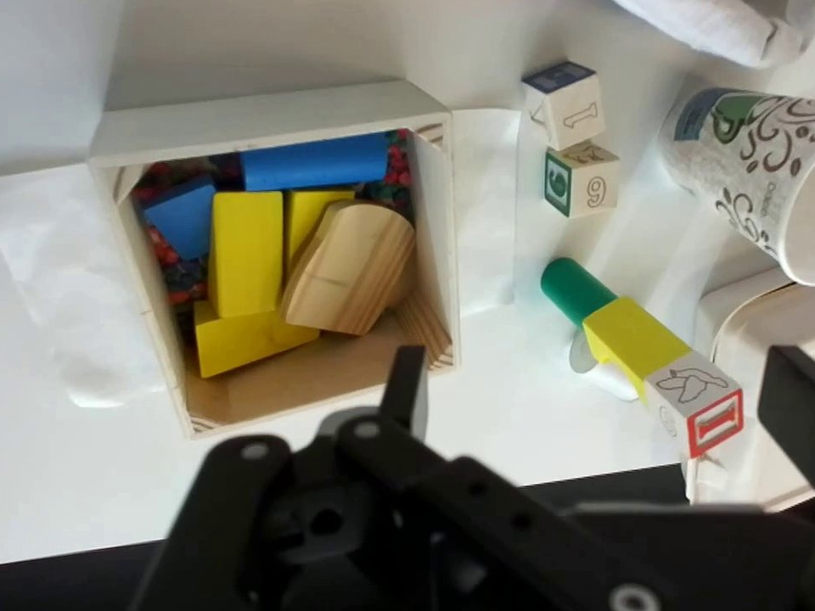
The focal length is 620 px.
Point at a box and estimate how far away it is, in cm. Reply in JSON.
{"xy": [271, 123], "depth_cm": 24.0}
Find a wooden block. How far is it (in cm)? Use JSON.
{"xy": [351, 267], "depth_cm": 30.4}
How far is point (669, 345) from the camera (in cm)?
30.2
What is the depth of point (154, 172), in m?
0.272
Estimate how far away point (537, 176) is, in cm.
35.1
